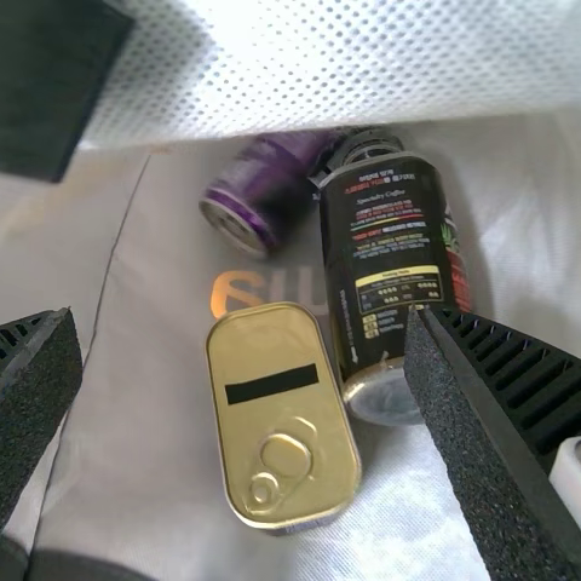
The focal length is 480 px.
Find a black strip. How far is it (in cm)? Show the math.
Position in the image: (295, 378)
Opposite edges: (226, 395), (317, 373)
Span in pixels = sqrt((317 - 226)^2 + (395 - 373)^2) = 94 px
Actual span ≈ 4.3 cm
Depth = focal length * actual span / span in pixels = 480 * 4.3 / 94 = 22.0 cm
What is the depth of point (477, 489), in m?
0.077
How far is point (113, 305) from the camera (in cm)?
32.5
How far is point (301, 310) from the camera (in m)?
0.237
